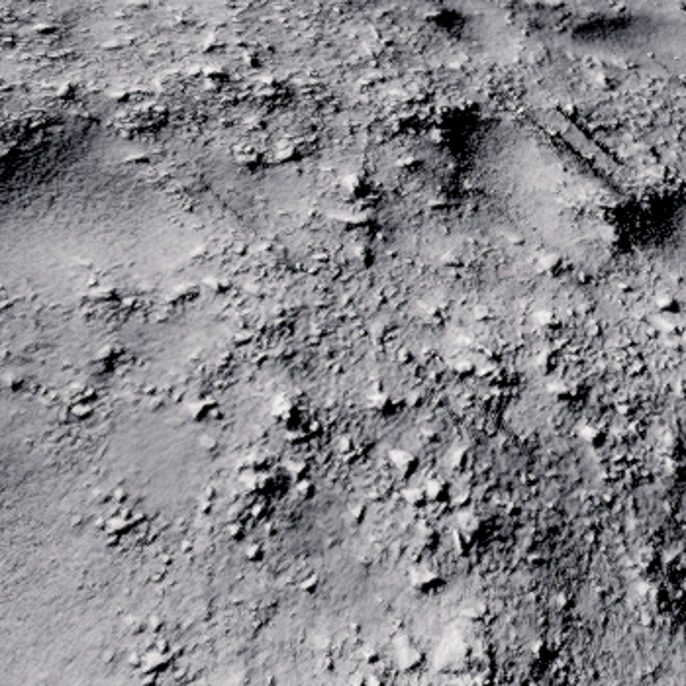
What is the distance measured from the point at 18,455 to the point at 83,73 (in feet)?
6.85

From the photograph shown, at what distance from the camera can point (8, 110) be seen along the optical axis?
267cm

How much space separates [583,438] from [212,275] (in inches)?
58.2

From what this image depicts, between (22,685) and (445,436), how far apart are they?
143cm

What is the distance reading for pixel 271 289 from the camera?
2.40m

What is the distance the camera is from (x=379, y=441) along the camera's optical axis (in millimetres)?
2090

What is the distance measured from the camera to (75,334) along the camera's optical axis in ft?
6.69

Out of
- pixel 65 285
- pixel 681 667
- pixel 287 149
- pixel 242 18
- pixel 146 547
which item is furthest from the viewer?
pixel 242 18

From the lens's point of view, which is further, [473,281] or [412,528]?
[473,281]

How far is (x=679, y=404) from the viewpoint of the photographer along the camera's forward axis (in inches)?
101

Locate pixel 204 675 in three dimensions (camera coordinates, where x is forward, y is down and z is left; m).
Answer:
(1.52, 0.83, 0.35)

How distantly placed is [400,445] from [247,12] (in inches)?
116

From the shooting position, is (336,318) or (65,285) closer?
(65,285)

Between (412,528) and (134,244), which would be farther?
(134,244)

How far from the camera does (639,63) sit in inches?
182

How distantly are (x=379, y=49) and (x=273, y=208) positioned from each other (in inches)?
68.3

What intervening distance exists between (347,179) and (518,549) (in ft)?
5.85

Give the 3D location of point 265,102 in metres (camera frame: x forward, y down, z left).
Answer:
(3.20, -1.22, 0.41)

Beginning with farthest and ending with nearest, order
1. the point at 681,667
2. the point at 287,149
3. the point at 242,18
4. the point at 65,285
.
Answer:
the point at 242,18 → the point at 287,149 → the point at 65,285 → the point at 681,667

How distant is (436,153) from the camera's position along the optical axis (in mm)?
3273

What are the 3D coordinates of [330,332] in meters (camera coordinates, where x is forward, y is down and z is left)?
(2.34, -0.04, 0.06)

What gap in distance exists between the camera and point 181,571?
1.66 meters

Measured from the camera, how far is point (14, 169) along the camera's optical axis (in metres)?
2.45
